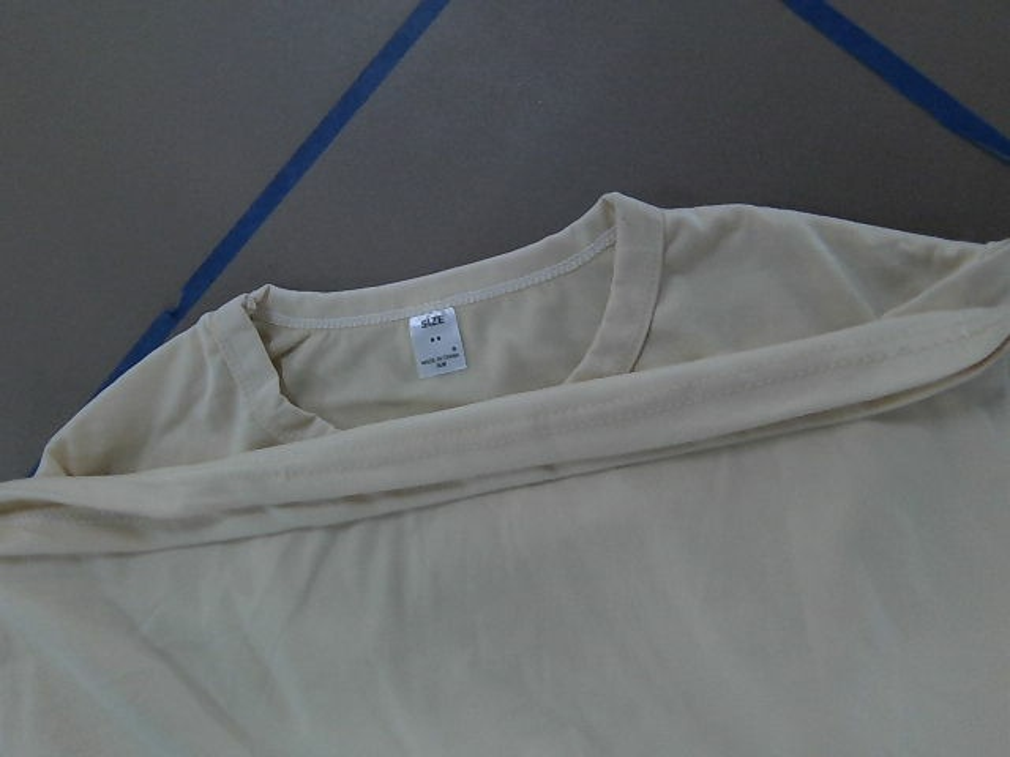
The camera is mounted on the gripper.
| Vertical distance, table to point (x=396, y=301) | 0.0 in |
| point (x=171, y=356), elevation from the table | 0.6 in |
